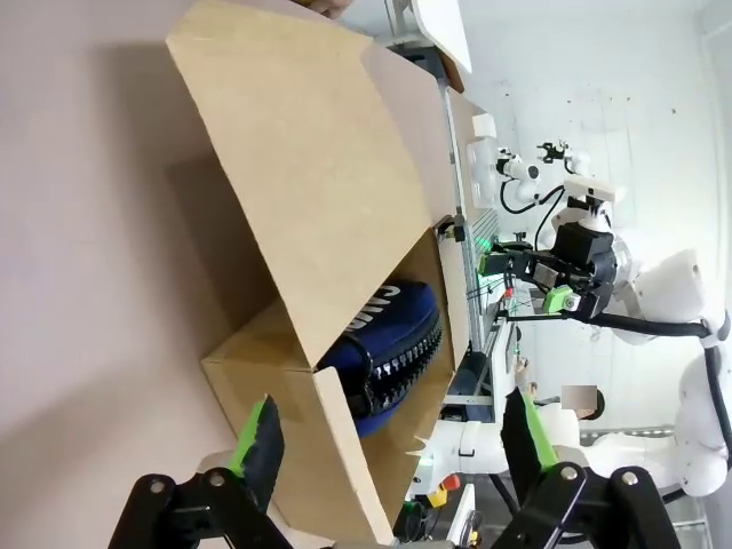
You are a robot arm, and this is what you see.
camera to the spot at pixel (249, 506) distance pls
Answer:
0.09 meters
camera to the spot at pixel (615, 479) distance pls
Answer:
0.09 meters
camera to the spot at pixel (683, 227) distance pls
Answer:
2.58 meters
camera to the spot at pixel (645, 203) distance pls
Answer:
2.67 meters
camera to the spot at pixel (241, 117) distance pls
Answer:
0.19 meters
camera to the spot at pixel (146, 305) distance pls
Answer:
0.21 meters
